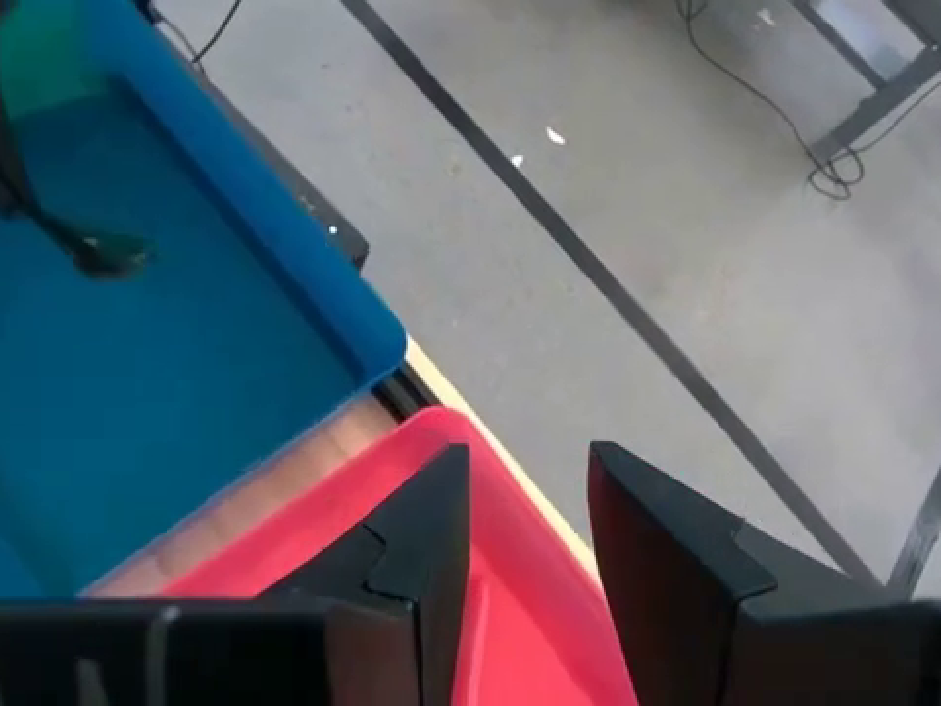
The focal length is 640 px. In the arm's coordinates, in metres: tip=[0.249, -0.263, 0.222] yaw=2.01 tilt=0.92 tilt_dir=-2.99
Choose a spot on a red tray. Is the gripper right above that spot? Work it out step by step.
Red tray: at (540, 646)
Going straight down, the gripper lands at: (327, 617)
Error right in the image ≈ 0.108 m
Error up in the image ≈ -0.009 m
Image right, in the arm's axes = (cos(yaw), sin(yaw)) = (cos(2.01), sin(2.01)) = (-0.425, 0.905)
Image up, in the arm's axes = (-sin(yaw), cos(yaw)) = (-0.905, -0.425)
Move = error right * image right + error up * image up = 0.108 * (-0.425, 0.905) + (-0.009) * (-0.905, -0.425) = (-0.038, 0.102) m
New position = tip + move = (0.249, -0.263) + (-0.038, 0.102) = (0.211, -0.161) m
Length of the move = sqrt((-0.038)^2 + 0.102^2) = 0.109 m
Lined up (within 0.02 m)? 0.109 >= 0.02, so no
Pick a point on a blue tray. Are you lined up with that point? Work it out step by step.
Blue tray: at (73, 401)
Going straight down, the gripper lands at: (327, 617)
Error right in the image ≈ -0.128 m
Error up in the image ≈ 0.085 m
Image right, in the arm's axes = (cos(yaw), sin(yaw)) = (cos(2.01), sin(2.01)) = (-0.425, 0.905)
Image up, in the arm's axes = (-sin(yaw), cos(yaw)) = (-0.905, -0.425)
Move = error right * image right + error up * image up = -0.128 * (-0.425, 0.905) + 0.085 * (-0.905, -0.425) = (-0.023, -0.152) m
New position = tip + move = (0.249, -0.263) + (-0.023, -0.152) = (0.226, -0.415) m
Length of the move = sqrt((-0.023)^2 + (-0.152)^2) = 0.154 m
Lined up (within 0.02 m)? 0.154 >= 0.02, so no
